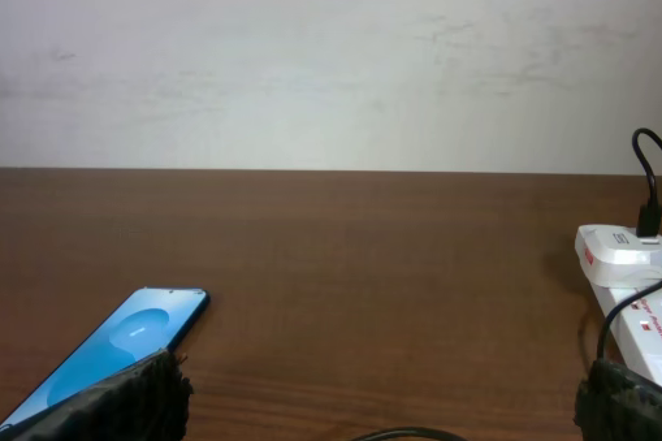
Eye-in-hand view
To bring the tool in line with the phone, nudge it left.
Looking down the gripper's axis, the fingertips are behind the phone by 8.2 inches.
